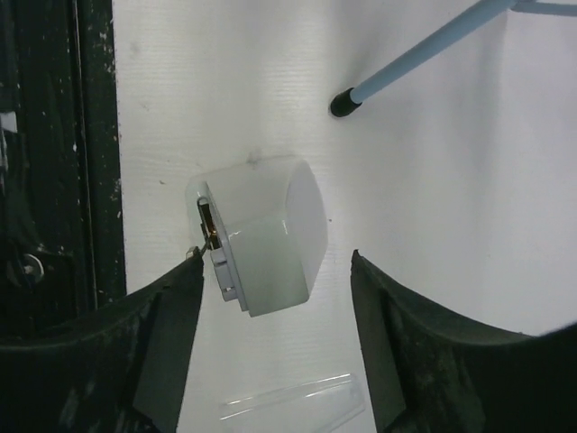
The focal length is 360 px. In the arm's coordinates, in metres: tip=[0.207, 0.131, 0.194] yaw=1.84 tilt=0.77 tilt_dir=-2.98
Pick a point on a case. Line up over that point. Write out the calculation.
Case: at (266, 234)
Going straight down, the gripper lands at: (276, 265)
Offset right in the picture ~ -0.004 m
Offset up in the picture ~ 0.015 m
Picture right, in the arm's axes = (cos(yaw), sin(yaw)) = (cos(1.84), sin(1.84)) = (-0.266, 0.964)
Picture up, in the arm's axes = (-sin(yaw), cos(yaw)) = (-0.964, -0.266)
Move = offset right * picture right + offset up * picture up = -0.004 * (-0.266, 0.964) + 0.015 * (-0.964, -0.266) = (-0.013, -0.008) m
New position = tip + move = (0.207, 0.131) + (-0.013, -0.008) = (0.194, 0.123) m
Length of the move = sqrt((-0.013)**2 + (-0.008)**2) = 0.015 m
Already lined up (within 0.02 m)? 0.015 < 0.02, so yes
